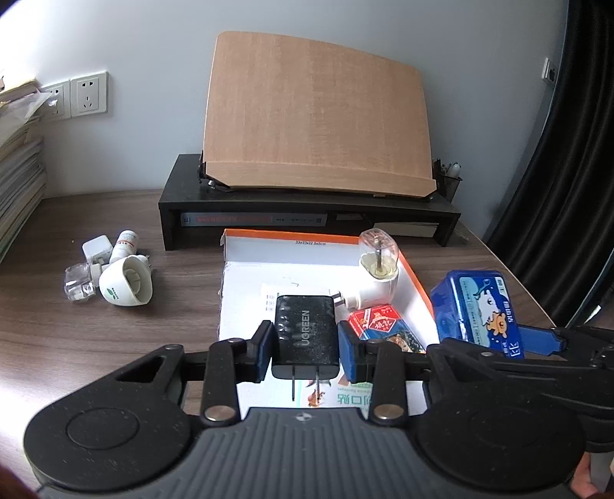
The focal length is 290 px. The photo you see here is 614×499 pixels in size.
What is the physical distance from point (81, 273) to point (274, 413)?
0.32 m

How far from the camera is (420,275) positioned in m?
0.41

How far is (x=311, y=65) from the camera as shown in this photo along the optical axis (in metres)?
0.38

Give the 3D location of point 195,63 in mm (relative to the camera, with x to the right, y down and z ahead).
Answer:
(-192, -343, 382)

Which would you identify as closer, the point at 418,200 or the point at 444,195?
the point at 418,200

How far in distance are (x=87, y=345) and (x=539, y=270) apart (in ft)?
3.26

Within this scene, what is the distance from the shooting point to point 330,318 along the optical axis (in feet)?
0.48

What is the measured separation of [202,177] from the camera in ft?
1.14

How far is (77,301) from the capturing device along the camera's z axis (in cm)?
26.0

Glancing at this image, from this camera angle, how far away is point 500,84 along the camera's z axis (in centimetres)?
51.1

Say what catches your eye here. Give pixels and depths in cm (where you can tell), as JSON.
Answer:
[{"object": "small white bottle", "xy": [125, 243], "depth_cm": 31.1}, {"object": "red-and-blue card pack", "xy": [378, 324], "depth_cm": 29.2}, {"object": "white adapter", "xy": [96, 250], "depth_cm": 29.6}, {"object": "black UGREEN charger", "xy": [306, 333], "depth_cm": 14.1}, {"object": "wooden desk", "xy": [96, 338], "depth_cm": 23.3}, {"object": "clear bottle", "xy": [78, 286]}]

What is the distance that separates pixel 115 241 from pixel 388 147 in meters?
0.45

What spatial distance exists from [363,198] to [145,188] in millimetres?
418

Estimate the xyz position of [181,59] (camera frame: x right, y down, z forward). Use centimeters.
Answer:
(-21.6, -35.0, 36.9)

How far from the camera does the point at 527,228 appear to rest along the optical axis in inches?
26.99

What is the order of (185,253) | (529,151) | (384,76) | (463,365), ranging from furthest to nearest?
(529,151)
(384,76)
(185,253)
(463,365)

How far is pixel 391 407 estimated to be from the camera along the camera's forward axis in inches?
2.46

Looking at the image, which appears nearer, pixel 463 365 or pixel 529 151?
pixel 463 365
